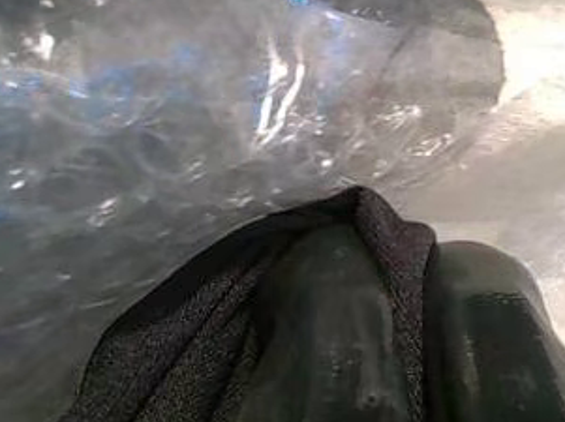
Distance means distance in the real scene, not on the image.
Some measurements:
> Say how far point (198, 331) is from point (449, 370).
3.3 cm
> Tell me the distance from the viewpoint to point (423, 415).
6.8 cm
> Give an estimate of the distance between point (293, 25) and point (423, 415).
4.2 cm
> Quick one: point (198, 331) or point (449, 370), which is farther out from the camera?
point (198, 331)
